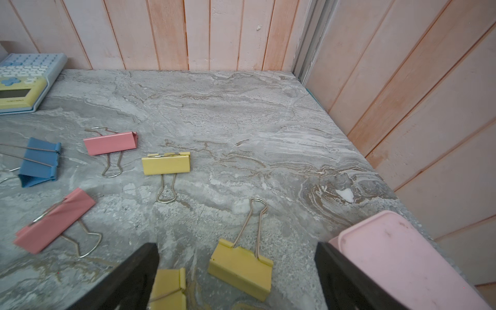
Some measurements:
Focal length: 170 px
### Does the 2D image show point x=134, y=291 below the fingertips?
yes

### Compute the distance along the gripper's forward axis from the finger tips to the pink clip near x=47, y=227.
0.039 meters

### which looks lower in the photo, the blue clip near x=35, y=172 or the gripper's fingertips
the gripper's fingertips

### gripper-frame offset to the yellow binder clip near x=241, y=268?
right by 0.002 meters, down by 0.056 meters, forward by 0.026 meters

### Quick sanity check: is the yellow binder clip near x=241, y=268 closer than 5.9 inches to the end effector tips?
yes

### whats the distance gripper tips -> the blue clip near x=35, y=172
0.225 meters

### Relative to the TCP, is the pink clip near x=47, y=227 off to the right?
no

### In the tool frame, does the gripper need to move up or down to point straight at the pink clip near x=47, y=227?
down

